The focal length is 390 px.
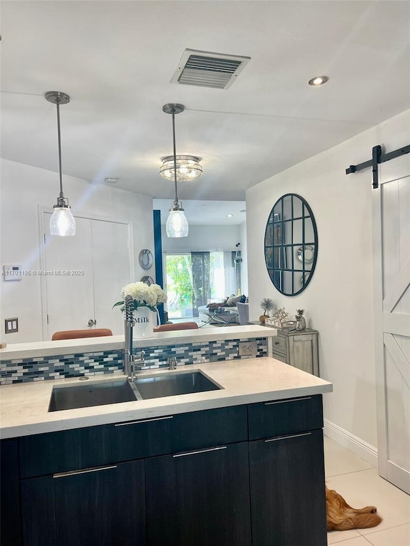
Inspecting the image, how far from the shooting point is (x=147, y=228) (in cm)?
547

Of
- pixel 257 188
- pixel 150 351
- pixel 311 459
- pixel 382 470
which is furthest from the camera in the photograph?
pixel 257 188

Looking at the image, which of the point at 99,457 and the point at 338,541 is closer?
the point at 99,457

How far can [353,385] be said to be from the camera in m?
3.16

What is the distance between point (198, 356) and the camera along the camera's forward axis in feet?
7.92

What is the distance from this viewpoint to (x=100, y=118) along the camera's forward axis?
256 centimetres

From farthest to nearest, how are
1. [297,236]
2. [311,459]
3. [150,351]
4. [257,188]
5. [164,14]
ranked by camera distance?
1. [257,188]
2. [297,236]
3. [150,351]
4. [311,459]
5. [164,14]

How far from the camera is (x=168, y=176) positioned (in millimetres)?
3455

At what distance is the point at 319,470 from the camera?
6.19 feet

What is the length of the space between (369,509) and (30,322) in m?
3.07

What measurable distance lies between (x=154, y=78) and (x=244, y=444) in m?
1.86

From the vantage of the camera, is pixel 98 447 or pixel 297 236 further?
pixel 297 236

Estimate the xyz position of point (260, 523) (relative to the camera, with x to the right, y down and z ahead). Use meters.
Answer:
(0.25, 1.15, 1.79)

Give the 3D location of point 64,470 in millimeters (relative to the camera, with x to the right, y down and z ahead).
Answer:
(-558, 783, 1554)

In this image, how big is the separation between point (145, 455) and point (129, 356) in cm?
64

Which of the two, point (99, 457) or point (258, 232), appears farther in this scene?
point (258, 232)

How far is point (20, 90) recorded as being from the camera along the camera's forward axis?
213 centimetres

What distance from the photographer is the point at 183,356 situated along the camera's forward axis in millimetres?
2395

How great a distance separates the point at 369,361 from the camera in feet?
9.76

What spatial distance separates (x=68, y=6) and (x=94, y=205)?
316 centimetres

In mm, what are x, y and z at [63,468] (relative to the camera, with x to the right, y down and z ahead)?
(-563, 775, 1553)

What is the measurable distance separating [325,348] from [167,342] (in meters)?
1.79

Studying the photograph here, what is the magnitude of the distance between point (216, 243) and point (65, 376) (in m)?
9.66
